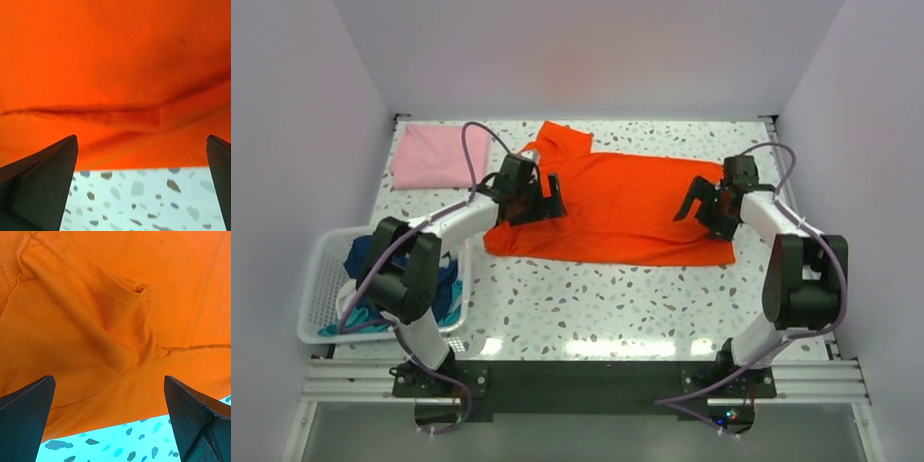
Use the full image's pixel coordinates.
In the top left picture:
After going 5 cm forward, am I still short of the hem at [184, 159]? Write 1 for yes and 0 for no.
0

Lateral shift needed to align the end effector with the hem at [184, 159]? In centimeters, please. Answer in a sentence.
To be in line with the hem at [184, 159], the fingertips should slide 4.1 cm right.

